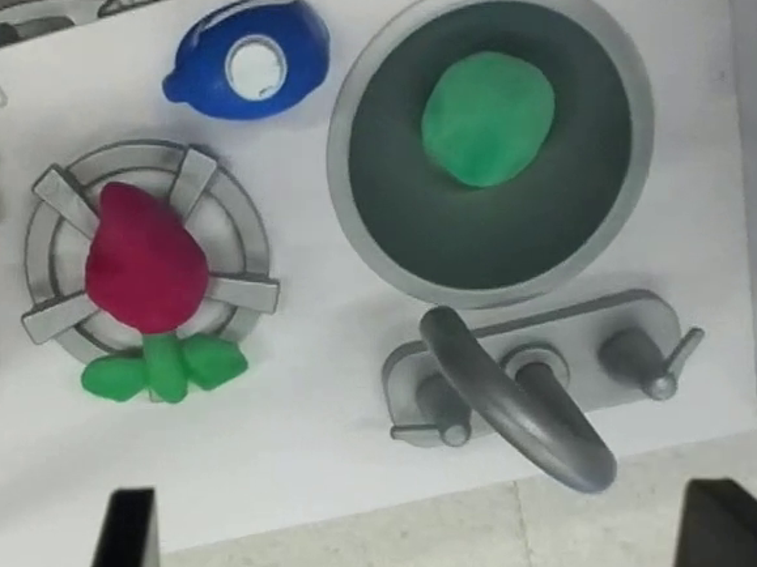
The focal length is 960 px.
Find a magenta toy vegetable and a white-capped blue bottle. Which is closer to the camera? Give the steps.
Magenta toy vegetable: pixel (144, 261), depth ≈ 46.2 cm
White-capped blue bottle: pixel (212, 62), depth ≈ 40.1 cm
Depths: 40.1 < 46.2
Closer: white-capped blue bottle
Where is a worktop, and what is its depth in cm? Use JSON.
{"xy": [290, 457], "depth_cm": 56.8}
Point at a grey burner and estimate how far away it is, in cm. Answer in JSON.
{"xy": [239, 291], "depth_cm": 50.4}
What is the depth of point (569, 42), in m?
0.467
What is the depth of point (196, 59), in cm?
40.7
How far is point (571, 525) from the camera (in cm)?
111.3
